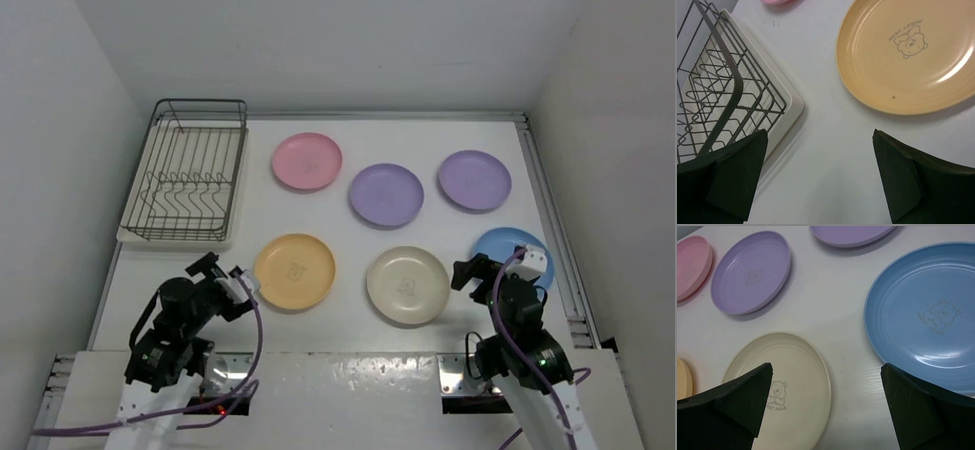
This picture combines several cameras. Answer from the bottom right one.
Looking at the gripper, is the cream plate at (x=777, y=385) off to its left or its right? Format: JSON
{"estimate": "left"}

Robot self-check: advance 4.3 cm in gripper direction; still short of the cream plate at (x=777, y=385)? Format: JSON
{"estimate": true}

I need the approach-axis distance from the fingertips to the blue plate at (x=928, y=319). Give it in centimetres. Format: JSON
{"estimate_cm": 9.8}

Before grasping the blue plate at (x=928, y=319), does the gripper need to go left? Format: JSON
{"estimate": false}

